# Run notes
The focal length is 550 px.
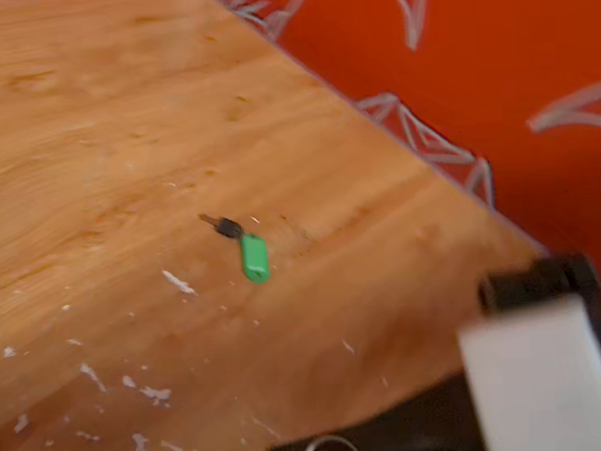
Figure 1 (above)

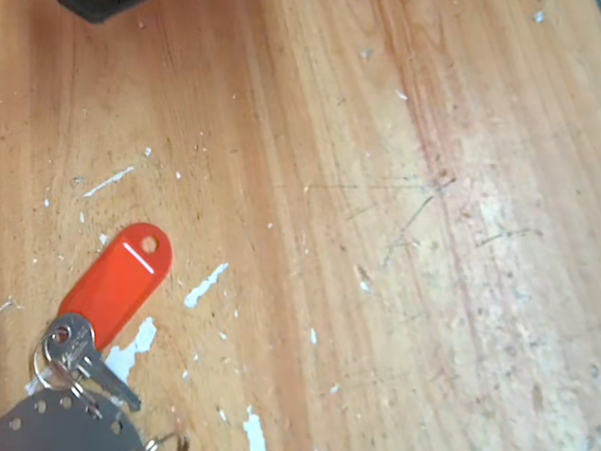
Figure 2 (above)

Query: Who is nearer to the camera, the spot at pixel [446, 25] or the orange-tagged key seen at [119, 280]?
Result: the orange-tagged key seen at [119, 280]
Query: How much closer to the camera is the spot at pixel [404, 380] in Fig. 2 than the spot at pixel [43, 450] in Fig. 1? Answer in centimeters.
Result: 11.6cm
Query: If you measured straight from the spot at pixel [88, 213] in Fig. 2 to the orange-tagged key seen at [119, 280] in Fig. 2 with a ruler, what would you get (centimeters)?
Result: 2.8cm
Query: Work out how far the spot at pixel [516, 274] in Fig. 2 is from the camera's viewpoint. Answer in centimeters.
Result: 19.8cm
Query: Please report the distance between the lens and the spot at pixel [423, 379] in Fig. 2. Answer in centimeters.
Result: 18.8cm
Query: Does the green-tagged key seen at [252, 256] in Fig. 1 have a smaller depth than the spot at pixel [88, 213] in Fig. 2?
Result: no
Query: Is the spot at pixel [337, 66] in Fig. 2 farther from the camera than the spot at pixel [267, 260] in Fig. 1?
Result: no
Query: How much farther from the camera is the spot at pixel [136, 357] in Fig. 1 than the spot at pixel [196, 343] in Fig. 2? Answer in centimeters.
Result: 18.5cm
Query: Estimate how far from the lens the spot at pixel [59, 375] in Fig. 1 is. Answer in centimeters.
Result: 33.6cm
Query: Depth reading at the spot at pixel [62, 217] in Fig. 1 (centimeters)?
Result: 41.6cm
